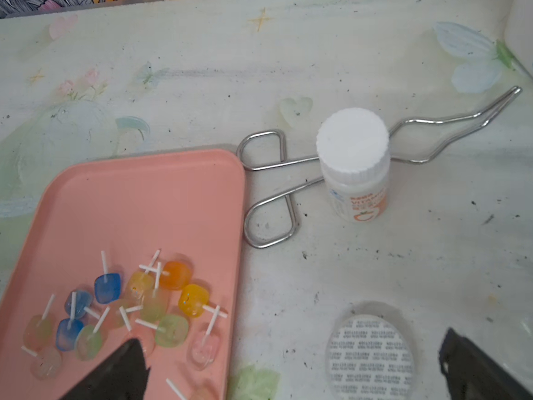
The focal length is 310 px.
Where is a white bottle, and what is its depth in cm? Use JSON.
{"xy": [352, 134], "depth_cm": 17.8}
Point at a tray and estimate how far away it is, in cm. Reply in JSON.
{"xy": [138, 205], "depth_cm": 29.2}
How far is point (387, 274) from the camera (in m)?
0.221
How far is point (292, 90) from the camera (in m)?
0.313
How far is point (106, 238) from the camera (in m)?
0.284
